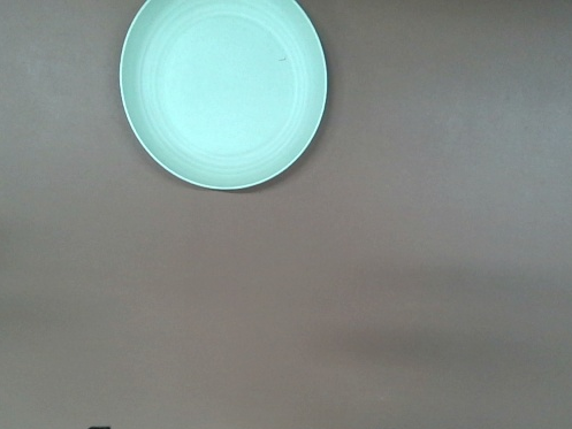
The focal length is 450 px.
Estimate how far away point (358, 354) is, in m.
0.581
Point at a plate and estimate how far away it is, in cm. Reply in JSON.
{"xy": [223, 77], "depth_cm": 50.2}
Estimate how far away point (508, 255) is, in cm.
54.8
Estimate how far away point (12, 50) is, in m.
0.496
